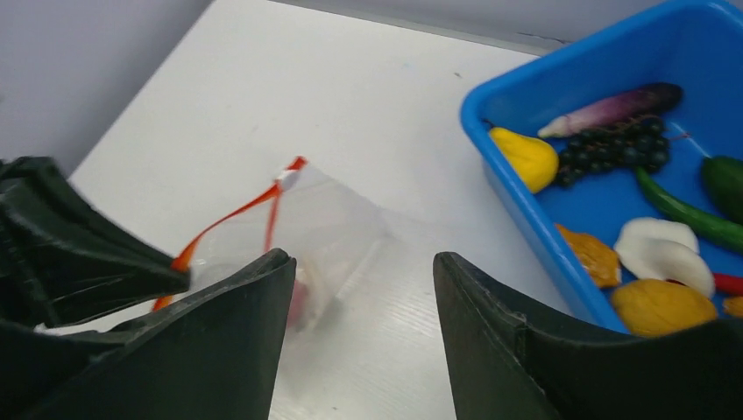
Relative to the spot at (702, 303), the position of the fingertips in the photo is higher.
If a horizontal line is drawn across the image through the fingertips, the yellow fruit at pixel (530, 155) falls above it.
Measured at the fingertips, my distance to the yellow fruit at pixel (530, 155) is 0.339 m.
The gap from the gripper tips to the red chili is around 0.430 m.
